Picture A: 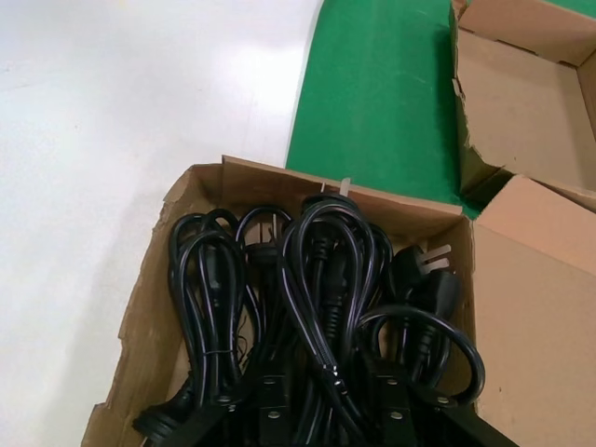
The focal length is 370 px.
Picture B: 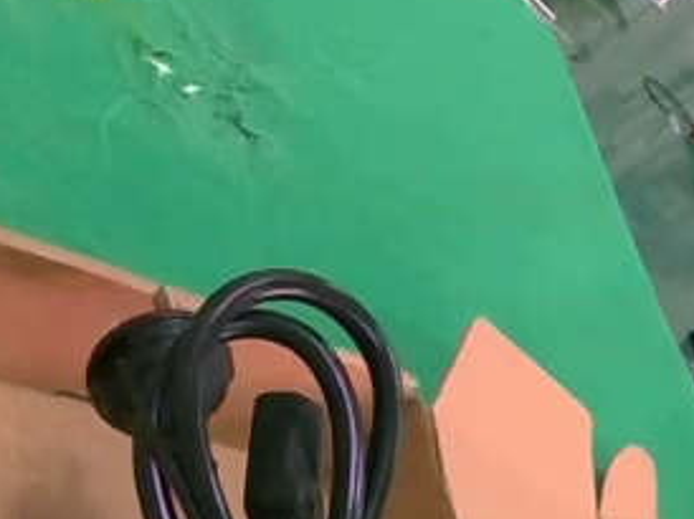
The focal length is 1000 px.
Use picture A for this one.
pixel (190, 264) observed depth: 232 millimetres
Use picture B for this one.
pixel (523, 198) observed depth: 638 millimetres
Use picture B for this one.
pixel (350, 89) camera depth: 566 millimetres
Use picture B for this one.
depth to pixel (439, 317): 496 millimetres
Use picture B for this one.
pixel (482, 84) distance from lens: 694 millimetres
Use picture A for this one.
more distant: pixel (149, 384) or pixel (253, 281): pixel (253, 281)
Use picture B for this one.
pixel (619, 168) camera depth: 3220 millimetres
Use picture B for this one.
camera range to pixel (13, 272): 267 millimetres
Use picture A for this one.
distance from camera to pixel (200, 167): 248 millimetres
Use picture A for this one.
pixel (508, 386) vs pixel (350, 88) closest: pixel (508, 386)
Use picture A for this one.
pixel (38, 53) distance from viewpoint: 313 millimetres
